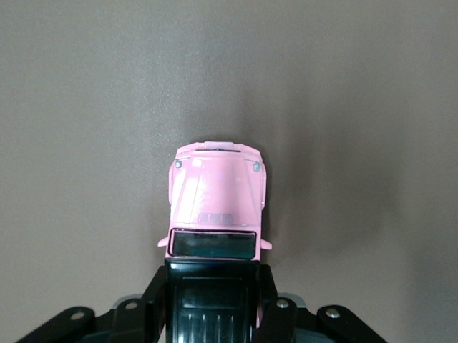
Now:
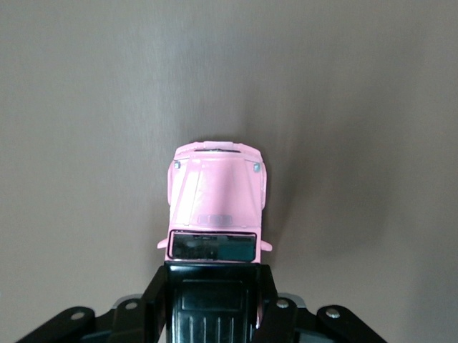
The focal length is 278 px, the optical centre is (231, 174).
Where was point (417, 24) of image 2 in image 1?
[361, 149]
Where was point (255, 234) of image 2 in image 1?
moved
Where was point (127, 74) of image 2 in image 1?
[111, 214]
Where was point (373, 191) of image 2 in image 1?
[342, 292]
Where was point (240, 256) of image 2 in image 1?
moved
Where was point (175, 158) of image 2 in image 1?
moved
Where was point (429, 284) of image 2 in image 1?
out of view
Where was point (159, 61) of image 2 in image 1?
[138, 201]
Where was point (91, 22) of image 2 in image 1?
[76, 174]
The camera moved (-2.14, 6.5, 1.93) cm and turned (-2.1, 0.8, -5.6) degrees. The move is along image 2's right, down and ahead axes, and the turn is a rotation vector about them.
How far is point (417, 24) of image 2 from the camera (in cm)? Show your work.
Same point in image 1: (361, 149)
Lens distortion: small
Without the rotation = (361, 149) rotated by (2.1, -0.8, 5.6) degrees = (359, 152)
Disparity in y = 152 − 24 = 128 px
Pixels from centre = 152 − 174 = -22 px
Depth = (focal length × move down − pixels from centre × move ahead) / disparity = (278 × 6.5 − (-22) × 1.93) / 128 = (1807 − (-42.46)) / 128 = 1849.46 / 128 = 14.4 cm
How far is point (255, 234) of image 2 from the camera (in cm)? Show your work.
Same point in image 1: it moved, so can't triangulate
Depth by eye ≈ 13.2 cm
